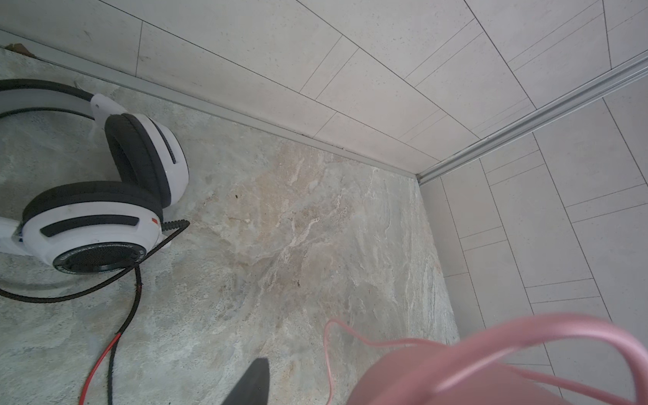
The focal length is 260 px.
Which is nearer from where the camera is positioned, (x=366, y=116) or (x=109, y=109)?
(x=109, y=109)

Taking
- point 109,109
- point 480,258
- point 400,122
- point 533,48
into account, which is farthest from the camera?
point 480,258

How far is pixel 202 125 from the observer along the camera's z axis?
0.420 m

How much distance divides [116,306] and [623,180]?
0.923 m

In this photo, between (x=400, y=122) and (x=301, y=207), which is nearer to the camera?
(x=301, y=207)

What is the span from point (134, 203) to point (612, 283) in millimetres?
870

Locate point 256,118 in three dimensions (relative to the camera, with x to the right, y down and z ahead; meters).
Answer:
(-0.131, -0.151, 0.515)

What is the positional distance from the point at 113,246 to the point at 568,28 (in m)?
0.717

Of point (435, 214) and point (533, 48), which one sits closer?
point (533, 48)

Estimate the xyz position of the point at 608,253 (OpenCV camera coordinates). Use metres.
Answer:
(0.624, 0.105, 0.550)

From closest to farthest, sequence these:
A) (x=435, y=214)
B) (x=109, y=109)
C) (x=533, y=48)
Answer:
(x=109, y=109) → (x=533, y=48) → (x=435, y=214)

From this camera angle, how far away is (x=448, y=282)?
79.6 cm

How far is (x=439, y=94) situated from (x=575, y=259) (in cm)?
48.3

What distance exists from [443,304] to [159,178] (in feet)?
2.341

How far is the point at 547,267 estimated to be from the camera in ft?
2.042

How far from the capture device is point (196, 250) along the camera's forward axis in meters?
0.345

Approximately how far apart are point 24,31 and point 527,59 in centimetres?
77.0

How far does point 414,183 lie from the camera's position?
82.4 centimetres

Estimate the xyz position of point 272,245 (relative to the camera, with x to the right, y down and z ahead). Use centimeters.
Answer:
(-8.5, 6.7, 41.9)

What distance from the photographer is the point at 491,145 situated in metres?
0.745

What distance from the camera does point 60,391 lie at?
22.5 cm

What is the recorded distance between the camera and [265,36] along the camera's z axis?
0.389 m

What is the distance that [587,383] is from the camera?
1.780 feet
